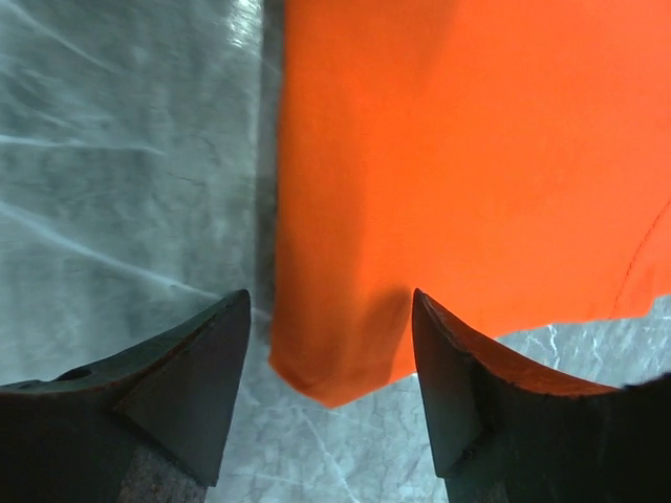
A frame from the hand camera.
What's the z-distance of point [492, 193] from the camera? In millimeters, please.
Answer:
about 171 millimeters
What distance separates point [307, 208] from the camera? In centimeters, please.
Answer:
about 14.0 centimeters
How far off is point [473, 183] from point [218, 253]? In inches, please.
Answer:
about 4.0 inches
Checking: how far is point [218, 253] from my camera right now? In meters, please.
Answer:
about 0.143 meters
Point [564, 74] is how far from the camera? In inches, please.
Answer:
about 6.5 inches
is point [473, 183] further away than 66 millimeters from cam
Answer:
yes
